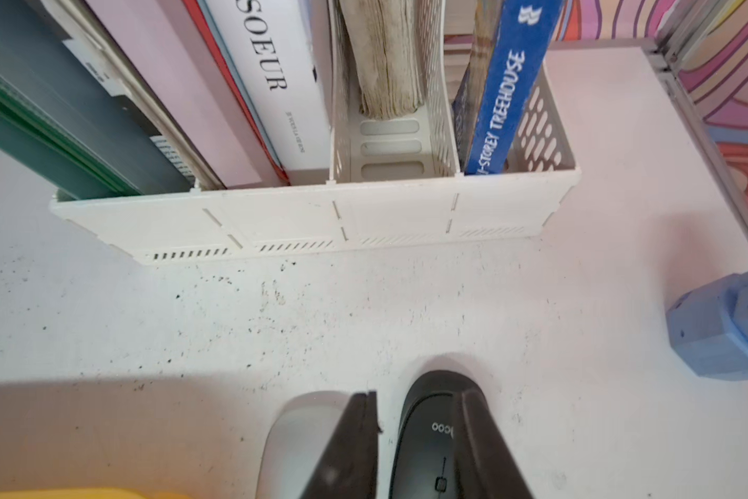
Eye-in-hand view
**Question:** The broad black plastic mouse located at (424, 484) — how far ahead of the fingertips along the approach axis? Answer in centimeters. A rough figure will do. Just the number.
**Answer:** 6

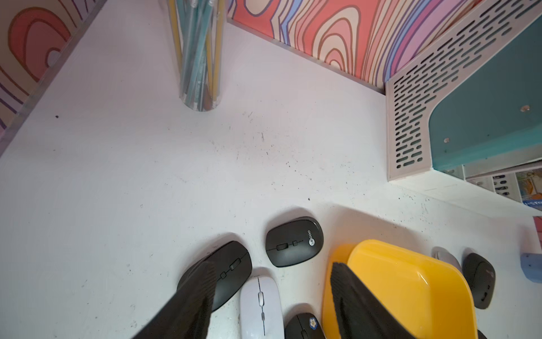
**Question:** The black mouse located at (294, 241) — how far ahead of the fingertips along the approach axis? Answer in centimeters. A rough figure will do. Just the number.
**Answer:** 14

